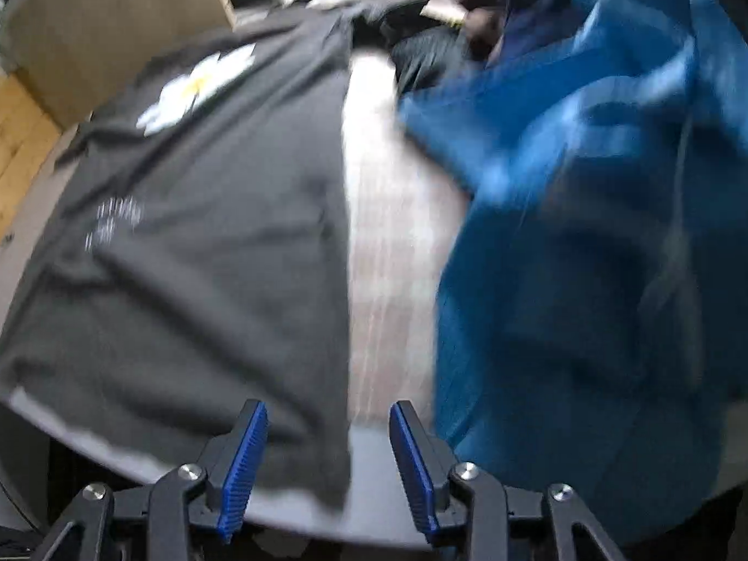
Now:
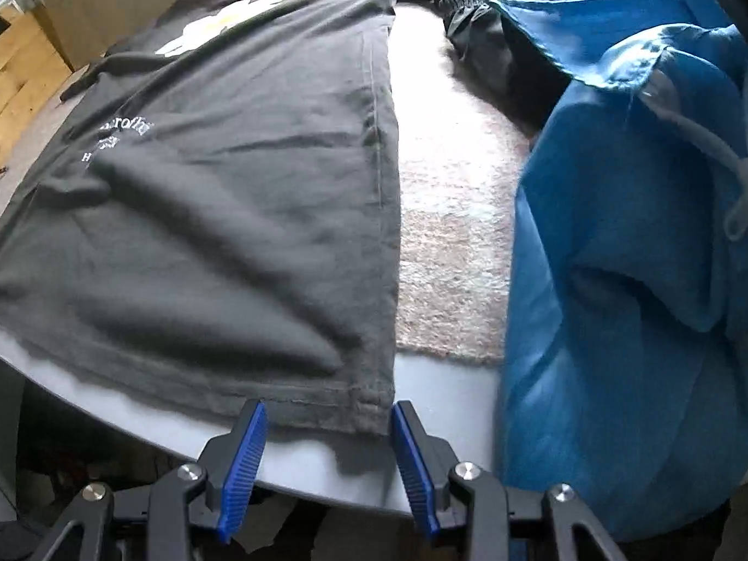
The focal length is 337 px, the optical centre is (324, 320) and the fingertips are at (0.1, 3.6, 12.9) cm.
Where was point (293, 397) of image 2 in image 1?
[276, 458]
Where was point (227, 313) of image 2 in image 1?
[220, 394]
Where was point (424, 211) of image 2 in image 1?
[368, 301]
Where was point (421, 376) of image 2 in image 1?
[373, 442]
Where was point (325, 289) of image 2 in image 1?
[292, 380]
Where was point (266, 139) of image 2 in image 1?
[240, 229]
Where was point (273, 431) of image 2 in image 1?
[266, 483]
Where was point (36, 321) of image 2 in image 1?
[63, 395]
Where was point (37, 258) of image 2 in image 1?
[56, 338]
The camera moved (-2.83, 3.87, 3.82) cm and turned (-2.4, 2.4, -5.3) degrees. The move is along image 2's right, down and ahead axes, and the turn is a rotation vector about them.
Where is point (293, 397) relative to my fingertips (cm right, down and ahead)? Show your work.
Same point in image 1: (276, 458)
Lens distortion: too large to triangulate
Depth by eye ≈ 14.0 cm
Right of the camera = (x − centre x) × depth ÷ focal length = (293 − 324) × 14.0 ÷ 337 = -1.3 cm
Down from the camera = (y − centre y) × depth ÷ focal length = (397 − 320) × 14.0 ÷ 337 = 3.2 cm
Offset = (right, down, depth) − fingertips = (-1.3, 3.2, 14.0) − (0.1, 3.6, 12.9) = (-1.4, -0.4, 1.1) cm
Would closing now pinch that exact spot? maybe
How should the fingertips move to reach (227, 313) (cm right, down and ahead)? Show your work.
Same point in image 1: (220, 394)
Lens distortion: too large to triangulate
Depth by eye ≈ 15.3 cm
Right of the camera = (x − centre x) × depth ÷ focal length = (227 − 324) × 15.3 ÷ 337 = -4.4 cm
Down from the camera = (y − centre y) × depth ÷ focal length = (313 − 320) × 15.3 ÷ 337 = -0.3 cm
Offset = (right, down, depth) − fingertips = (-4.4, -0.3, 15.3) − (0.1, 3.6, 12.9) = (-4.5, -3.9, 2.4) cm
Would closing now pinch that exact spot? no
